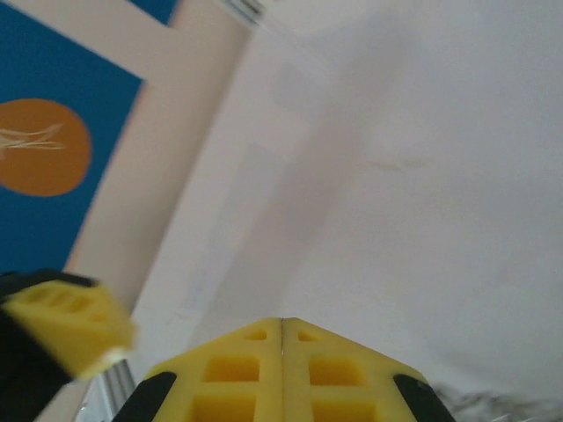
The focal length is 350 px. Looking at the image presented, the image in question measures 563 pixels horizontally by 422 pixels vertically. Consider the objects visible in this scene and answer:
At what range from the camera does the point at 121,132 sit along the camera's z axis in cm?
63.7

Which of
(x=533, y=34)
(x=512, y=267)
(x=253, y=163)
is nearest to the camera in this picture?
(x=512, y=267)

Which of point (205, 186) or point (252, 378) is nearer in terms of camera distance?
point (252, 378)

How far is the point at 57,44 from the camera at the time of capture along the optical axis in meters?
0.559

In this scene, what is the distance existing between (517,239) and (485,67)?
0.147 m

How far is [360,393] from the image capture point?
59mm

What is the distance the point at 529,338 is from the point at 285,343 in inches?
7.65

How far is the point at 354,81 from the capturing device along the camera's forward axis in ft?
1.287

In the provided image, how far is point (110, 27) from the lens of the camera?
1.949 ft

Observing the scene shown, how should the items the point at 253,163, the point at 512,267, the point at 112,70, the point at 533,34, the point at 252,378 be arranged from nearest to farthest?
the point at 252,378, the point at 512,267, the point at 533,34, the point at 253,163, the point at 112,70

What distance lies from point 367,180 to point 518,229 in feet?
0.446

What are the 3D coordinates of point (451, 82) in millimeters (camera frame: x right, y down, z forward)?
(148, -111, 295)

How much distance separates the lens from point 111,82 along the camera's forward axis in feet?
2.005

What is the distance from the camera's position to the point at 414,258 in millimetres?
268

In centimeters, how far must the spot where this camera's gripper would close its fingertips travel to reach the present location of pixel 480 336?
18.2

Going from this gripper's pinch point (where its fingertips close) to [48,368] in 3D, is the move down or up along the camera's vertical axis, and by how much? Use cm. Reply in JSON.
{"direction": "down", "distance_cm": 5.1}

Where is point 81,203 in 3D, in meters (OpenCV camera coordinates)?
(-0.359, -0.014, 0.622)

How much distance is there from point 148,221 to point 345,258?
0.498m

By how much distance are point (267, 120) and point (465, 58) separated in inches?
11.06

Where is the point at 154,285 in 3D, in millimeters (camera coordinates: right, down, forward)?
(-226, 134, 622)

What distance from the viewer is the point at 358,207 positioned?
0.327 metres

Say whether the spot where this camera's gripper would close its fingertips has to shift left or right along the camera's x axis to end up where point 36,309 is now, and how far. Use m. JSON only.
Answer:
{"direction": "left", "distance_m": 0.113}

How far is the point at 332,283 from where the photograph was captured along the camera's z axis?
0.319 meters

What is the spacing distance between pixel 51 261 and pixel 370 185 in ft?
1.914

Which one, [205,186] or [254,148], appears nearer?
[254,148]

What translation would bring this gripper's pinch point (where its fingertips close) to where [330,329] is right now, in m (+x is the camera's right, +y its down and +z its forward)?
(0.043, 0.071, 0.210)

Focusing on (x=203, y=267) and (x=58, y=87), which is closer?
(x=203, y=267)
